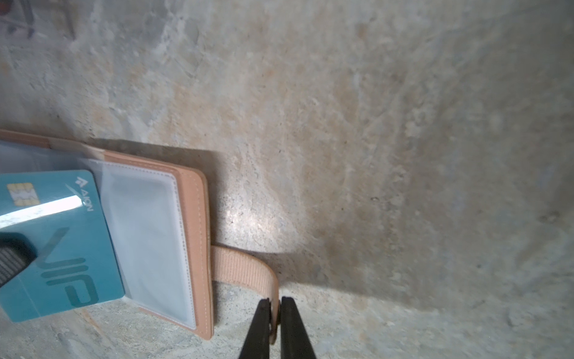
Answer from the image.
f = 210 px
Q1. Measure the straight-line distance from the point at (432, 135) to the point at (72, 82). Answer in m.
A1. 0.162 m

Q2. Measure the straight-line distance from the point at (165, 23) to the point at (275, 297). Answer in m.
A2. 0.123 m

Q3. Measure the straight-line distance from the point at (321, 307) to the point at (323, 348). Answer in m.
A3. 0.028 m

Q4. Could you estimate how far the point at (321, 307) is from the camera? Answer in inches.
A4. 4.2 in

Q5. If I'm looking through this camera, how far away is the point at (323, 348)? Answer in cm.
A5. 11.3 cm

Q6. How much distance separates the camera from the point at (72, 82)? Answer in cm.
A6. 9.9 cm

